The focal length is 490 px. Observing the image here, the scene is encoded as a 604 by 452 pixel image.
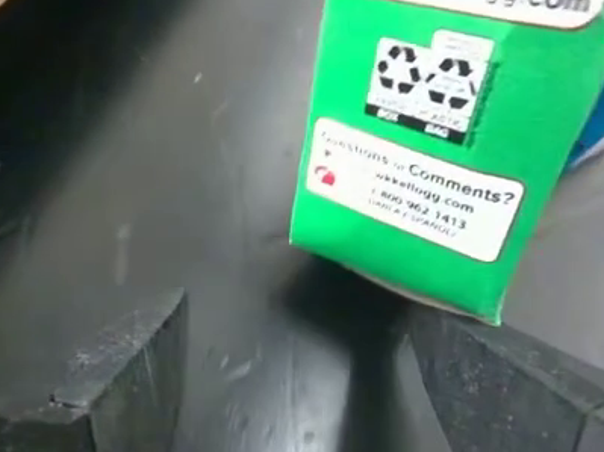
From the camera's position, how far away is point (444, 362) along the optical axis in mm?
92

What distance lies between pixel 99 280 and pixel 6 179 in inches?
1.58

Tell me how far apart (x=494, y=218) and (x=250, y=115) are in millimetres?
93

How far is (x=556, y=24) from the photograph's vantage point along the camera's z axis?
0.234ft

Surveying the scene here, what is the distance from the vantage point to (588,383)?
6.8 centimetres

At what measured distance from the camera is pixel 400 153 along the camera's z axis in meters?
0.09

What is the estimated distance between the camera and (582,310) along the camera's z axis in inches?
5.81

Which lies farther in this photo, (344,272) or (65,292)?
(344,272)

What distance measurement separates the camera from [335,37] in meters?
0.09

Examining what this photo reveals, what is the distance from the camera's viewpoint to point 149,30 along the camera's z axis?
0.539 ft

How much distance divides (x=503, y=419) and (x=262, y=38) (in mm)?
145

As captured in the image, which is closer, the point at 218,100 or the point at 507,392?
the point at 507,392

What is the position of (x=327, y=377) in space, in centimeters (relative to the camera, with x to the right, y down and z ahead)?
(0.6, 3.7, 12.1)

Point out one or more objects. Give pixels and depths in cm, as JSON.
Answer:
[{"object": "green carton", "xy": [433, 114], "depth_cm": 8.3}]

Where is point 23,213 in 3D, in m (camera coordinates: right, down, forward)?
(-0.073, -0.003, 0.122)

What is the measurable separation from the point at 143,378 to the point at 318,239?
1.78 inches

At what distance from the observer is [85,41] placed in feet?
0.51
